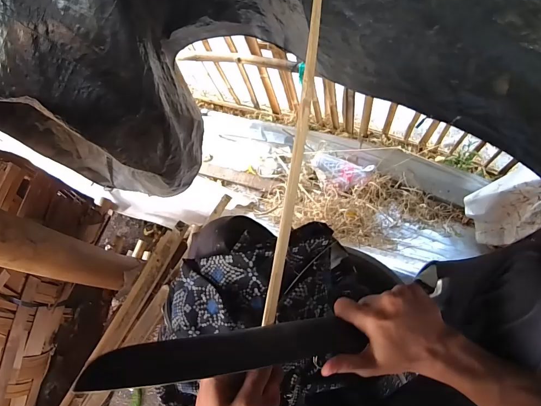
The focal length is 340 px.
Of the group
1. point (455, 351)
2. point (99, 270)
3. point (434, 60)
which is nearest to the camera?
point (455, 351)

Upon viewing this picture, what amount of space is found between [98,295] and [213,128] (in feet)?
3.25

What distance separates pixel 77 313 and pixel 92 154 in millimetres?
668

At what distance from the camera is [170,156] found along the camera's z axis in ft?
3.02

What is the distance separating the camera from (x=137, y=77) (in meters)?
0.63

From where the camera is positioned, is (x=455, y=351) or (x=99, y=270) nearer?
(x=455, y=351)

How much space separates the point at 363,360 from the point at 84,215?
0.58 m

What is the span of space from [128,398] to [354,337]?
0.56 meters

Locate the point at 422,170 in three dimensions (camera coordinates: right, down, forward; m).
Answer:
(0.591, -0.115, 1.204)

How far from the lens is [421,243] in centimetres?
114.2

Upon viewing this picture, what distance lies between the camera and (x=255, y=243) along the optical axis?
0.38 metres

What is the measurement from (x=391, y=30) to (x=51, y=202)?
770mm

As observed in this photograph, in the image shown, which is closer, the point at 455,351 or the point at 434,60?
the point at 455,351

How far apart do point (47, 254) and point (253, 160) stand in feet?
3.44

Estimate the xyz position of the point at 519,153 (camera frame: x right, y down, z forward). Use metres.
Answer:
(0.651, -0.111, 0.689)

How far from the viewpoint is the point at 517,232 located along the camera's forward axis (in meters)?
0.92

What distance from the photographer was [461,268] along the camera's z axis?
0.49 meters

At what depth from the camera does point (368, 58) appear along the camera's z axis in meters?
0.71

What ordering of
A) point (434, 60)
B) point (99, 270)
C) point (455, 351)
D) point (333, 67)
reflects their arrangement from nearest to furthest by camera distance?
point (455, 351)
point (99, 270)
point (434, 60)
point (333, 67)

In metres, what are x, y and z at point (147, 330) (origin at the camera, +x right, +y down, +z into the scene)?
(-0.250, 0.272, 0.633)

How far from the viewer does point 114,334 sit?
25.25 inches

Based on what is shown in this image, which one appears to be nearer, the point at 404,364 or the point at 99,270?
the point at 404,364

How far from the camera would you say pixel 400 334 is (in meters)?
0.28
